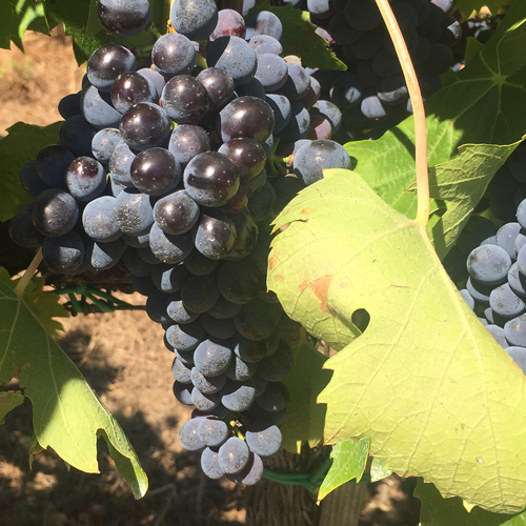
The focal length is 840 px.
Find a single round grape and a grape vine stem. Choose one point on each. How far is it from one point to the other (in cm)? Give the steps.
Single round grape: at (210, 179), depth ≈ 24.3 cm
Grape vine stem: at (28, 274), depth ≈ 31.5 cm
Difference across the image ≈ 7.2 cm
Depth difference = 31.5 - 24.3 = 7.2 cm
Straight-line distance = √(difference across the image² + depth difference²) = √(7.2² + 7.2²) = 10.2 cm
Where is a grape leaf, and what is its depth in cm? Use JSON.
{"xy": [403, 347], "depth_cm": 24.7}
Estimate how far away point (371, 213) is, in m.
0.257
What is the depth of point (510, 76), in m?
0.304
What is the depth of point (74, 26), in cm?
31.5
